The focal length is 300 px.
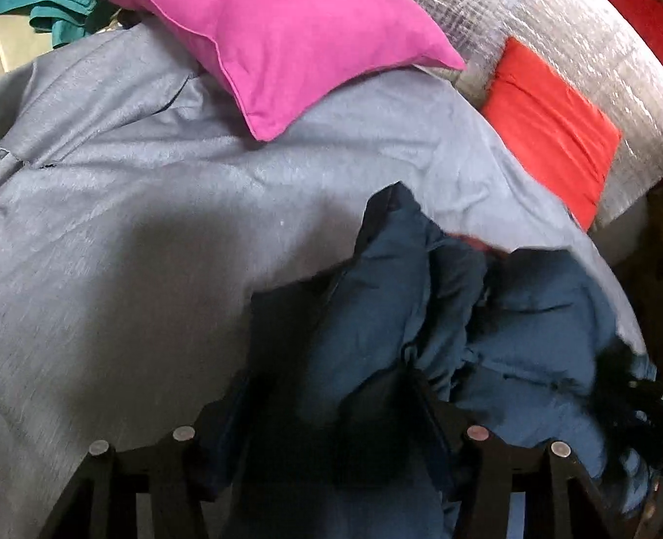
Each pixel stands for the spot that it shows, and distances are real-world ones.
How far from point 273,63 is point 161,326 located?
0.580 ft

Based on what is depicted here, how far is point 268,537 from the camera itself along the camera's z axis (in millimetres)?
61

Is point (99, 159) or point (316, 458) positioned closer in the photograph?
point (316, 458)

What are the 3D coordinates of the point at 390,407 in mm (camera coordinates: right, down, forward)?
(21, 49, 98)

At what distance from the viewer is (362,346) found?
0.334 feet

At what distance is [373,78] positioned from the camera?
288 millimetres

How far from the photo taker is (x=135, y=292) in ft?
0.43

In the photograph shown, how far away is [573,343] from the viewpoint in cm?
10.8

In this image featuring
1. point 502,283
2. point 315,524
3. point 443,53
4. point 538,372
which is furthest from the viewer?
point 443,53

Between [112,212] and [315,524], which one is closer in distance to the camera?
[315,524]

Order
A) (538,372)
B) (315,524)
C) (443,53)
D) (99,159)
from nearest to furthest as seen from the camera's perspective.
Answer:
(315,524) → (538,372) → (99,159) → (443,53)

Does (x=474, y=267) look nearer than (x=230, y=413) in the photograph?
No

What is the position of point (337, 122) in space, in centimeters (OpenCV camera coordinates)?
(0.6, -14.6, 27.5)

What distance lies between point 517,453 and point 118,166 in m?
0.27

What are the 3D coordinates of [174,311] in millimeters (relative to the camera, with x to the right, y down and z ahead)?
(-79, 20, 137)

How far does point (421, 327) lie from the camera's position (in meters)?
0.12

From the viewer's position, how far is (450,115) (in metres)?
0.33

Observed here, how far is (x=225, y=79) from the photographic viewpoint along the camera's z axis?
0.536ft

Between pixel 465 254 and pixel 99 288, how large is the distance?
0.19m

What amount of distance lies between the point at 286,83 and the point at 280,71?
0.01 meters

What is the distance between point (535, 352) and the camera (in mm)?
107

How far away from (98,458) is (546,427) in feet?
0.56

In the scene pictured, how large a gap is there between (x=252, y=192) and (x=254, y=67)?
88mm
